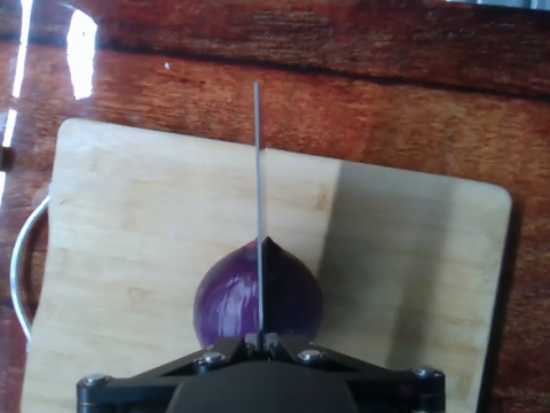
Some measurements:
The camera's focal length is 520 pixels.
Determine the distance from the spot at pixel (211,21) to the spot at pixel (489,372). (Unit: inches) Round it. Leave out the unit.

13

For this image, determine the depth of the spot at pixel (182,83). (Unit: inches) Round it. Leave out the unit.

16

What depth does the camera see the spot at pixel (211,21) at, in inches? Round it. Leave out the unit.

16

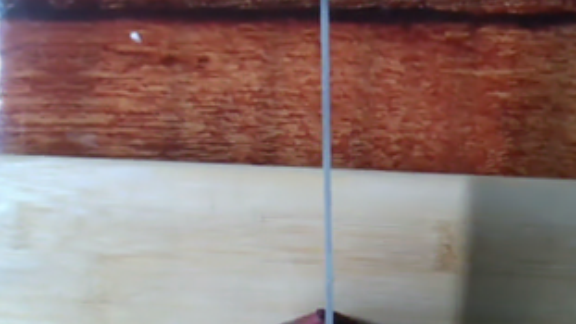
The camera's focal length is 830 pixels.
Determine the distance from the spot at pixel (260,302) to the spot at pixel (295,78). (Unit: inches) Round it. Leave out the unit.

4

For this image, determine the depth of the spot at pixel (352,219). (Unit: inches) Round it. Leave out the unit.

13

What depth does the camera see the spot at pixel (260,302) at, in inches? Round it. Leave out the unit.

13

